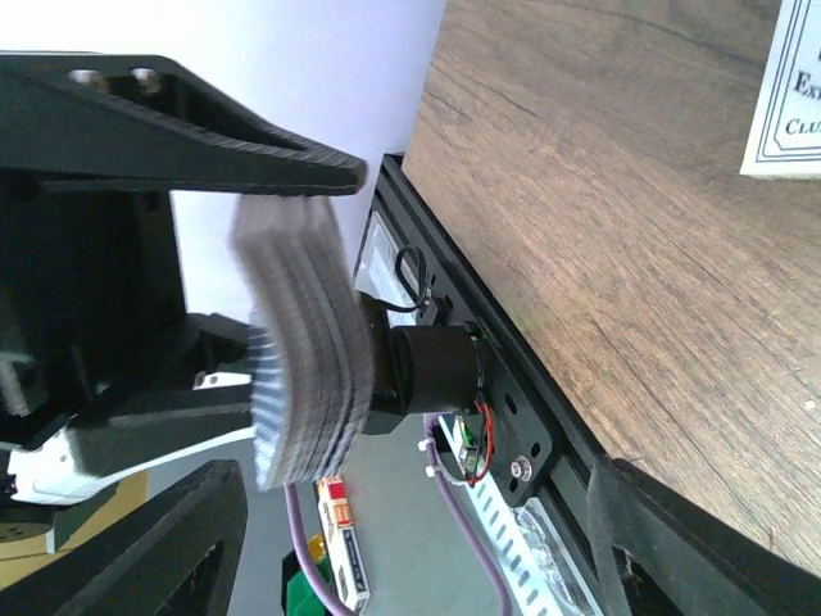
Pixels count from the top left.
> How far is the white printed card at pixel [789, 89] displaced vertically from the end effector's aim, in the end effector frame?
(A) 6.8 cm down
(B) 6.8 cm up
B
> Would you need to slide right to line up with the deck at pixel [305, 347]?
(A) No
(B) Yes
A
> Tell me which way, left or right, the TCP should go for the white printed card at pixel [789, 89].
(A) right
(B) left
A
> What is the depth gap between the gripper fingertips and the deck at pixel [305, 347], along the approach direction only?
1.2 cm.
> fingertips to the white printed card at pixel [789, 89], forward component along the gripper's axis only?
(A) 11.3 cm
(B) 5.2 cm
A
